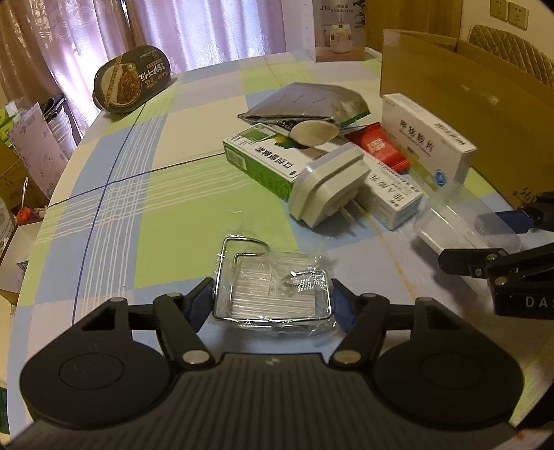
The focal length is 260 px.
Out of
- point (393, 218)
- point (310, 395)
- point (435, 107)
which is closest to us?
point (310, 395)

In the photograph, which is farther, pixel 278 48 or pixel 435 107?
pixel 278 48

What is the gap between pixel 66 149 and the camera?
3.472 ft

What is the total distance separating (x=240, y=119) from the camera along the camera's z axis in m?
0.366

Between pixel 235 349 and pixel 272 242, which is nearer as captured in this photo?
pixel 235 349

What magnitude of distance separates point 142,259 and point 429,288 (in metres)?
0.250

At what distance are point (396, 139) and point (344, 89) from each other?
9.0 centimetres

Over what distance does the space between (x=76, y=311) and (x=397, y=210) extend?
303 mm

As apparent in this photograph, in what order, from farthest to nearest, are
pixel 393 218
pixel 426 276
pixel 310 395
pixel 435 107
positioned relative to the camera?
pixel 435 107, pixel 393 218, pixel 426 276, pixel 310 395

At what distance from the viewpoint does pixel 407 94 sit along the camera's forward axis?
1.061ft

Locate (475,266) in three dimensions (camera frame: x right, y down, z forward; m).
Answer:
(0.123, 0.028, 0.119)

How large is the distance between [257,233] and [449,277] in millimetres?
172

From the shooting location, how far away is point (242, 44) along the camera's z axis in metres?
1.230

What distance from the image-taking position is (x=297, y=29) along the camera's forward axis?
3.359ft

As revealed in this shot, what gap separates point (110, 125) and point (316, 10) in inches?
20.18

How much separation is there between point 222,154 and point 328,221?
0.163 metres

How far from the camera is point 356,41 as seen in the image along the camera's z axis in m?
0.498

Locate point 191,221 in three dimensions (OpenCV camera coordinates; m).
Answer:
(-0.078, 0.001, 0.243)

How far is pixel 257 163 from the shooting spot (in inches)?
9.76

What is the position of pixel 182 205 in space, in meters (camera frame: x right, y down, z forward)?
(-0.094, -0.016, 0.259)

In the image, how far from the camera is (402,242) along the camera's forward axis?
0.202 metres

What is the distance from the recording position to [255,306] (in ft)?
0.460

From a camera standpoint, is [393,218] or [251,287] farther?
[393,218]
